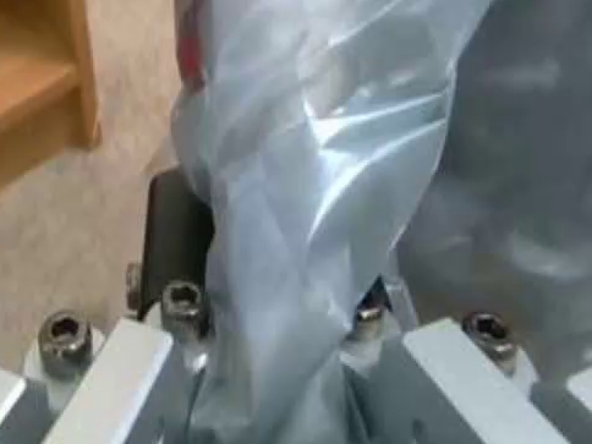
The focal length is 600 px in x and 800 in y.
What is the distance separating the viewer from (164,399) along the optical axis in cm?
8.9

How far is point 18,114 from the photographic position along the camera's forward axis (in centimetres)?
41.0

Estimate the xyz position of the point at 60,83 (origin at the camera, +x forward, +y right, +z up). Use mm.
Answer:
(424, -176, 77)

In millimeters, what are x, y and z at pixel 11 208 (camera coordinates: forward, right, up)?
(439, -221, 6)

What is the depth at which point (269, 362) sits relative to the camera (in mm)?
98

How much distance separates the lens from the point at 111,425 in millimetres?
76

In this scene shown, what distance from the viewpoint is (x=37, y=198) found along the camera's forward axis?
447mm

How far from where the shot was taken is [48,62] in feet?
1.40

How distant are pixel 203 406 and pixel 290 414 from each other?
0.01m

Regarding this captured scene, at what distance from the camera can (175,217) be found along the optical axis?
4.80 inches

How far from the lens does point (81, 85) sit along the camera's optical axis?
438mm

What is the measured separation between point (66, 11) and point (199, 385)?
36.3cm

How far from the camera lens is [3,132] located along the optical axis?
0.41 m

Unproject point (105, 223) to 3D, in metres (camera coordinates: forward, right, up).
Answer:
(0.452, -0.147, -0.002)
